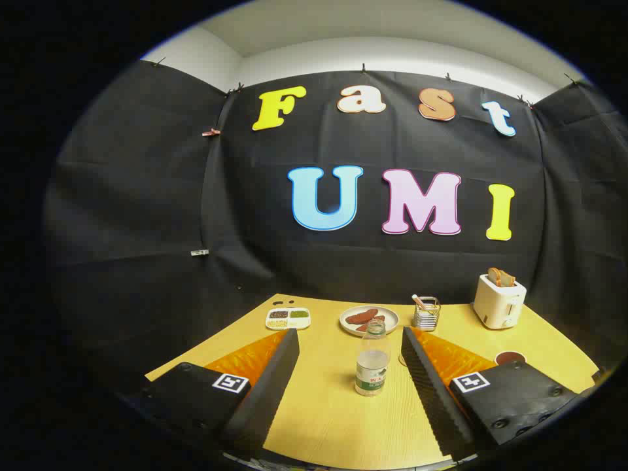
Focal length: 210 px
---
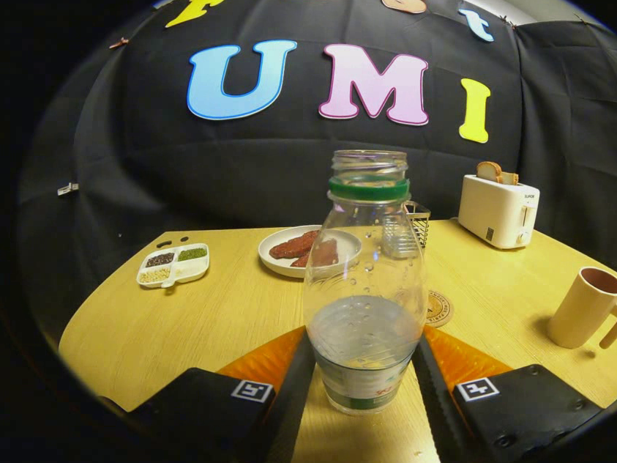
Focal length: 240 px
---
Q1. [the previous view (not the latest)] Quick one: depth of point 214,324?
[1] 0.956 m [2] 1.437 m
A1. 1

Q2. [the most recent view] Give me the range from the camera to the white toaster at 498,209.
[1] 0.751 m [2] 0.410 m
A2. 2

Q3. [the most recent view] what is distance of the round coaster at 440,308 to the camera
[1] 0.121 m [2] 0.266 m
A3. 2

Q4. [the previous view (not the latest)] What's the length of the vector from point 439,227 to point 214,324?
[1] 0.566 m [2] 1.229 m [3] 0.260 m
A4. 2

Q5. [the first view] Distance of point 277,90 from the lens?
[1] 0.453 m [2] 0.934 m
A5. 2

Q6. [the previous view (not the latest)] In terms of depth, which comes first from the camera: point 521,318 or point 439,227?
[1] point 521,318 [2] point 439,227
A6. 1

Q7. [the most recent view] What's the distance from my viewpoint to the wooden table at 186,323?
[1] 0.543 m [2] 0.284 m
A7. 2

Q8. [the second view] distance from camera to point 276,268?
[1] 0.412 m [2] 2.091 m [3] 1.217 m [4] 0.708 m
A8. 1

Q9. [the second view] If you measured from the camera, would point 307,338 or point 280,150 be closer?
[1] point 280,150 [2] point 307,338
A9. 2

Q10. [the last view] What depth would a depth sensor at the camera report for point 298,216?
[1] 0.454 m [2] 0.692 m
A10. 2

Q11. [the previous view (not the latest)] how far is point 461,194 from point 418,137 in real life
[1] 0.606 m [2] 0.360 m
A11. 2

